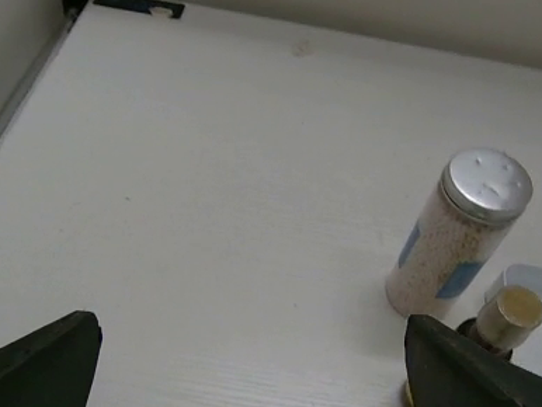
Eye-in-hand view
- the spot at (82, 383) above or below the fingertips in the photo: below
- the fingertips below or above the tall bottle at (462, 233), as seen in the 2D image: below
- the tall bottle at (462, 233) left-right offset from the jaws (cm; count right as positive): 13.3
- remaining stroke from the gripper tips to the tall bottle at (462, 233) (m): 0.167
